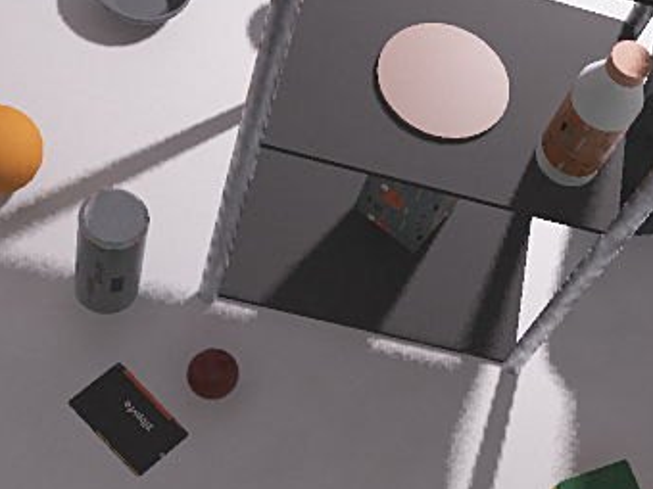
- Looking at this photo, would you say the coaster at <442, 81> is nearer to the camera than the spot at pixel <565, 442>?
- yes
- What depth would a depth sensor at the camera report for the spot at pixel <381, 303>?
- 1.23 meters
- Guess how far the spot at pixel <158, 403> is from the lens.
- 1.16 meters
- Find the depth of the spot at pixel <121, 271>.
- 1.11 meters
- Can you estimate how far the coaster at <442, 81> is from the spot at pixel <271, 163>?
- 0.29 meters
